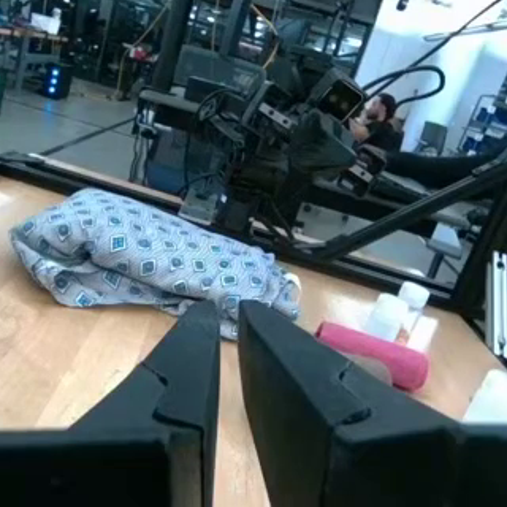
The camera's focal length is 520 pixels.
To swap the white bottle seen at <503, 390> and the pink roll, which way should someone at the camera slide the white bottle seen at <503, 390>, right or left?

left

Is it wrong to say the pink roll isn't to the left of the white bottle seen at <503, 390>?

yes

